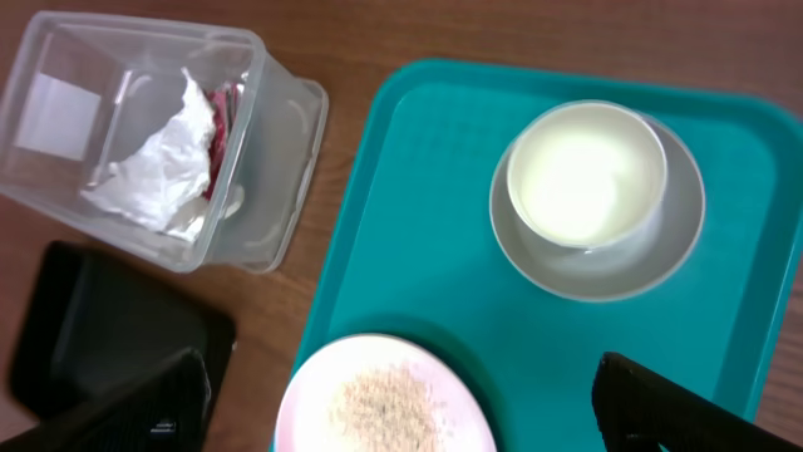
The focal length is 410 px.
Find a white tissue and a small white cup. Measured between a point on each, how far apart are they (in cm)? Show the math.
White tissue: pixel (157, 180), depth ≈ 39.0 cm
Small white cup: pixel (586, 162), depth ≈ 21.2 cm
Difference in the image plane ≈ 33.0 cm
Depth difference = 39.0 - 21.2 = 17.8 cm
Straight-line distance = sqrt(difference in the image plane^2 + depth difference^2) = sqrt(33.0^2 + 17.8^2) = 37.5 cm
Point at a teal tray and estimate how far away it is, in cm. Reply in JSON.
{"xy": [422, 283], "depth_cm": 32.9}
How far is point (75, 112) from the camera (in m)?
0.461
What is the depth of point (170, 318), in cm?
42.2
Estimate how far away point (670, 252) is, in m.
0.235
